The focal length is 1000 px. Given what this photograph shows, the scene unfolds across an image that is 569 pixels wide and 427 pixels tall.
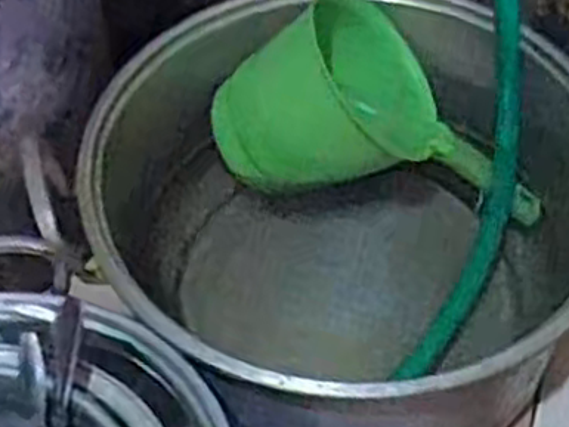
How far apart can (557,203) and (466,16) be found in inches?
6.00

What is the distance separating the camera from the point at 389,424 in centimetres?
61.5

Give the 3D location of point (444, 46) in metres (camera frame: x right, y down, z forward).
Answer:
(0.121, -0.127, 0.756)

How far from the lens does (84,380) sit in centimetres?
53.0

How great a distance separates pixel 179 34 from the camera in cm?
72.3

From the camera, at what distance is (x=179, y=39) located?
0.723 meters

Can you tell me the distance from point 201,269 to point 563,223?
28.2cm

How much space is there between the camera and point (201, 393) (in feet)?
1.919

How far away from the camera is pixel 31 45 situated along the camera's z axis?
664mm

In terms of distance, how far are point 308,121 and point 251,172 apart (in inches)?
2.62

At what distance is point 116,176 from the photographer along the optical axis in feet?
2.558

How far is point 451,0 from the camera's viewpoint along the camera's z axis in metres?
0.727

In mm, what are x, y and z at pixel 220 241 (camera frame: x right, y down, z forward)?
(-50, 22, 791)

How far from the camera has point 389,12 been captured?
0.751 metres

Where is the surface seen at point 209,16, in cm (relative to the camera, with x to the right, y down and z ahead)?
(-5.6, -14.5, 73.2)
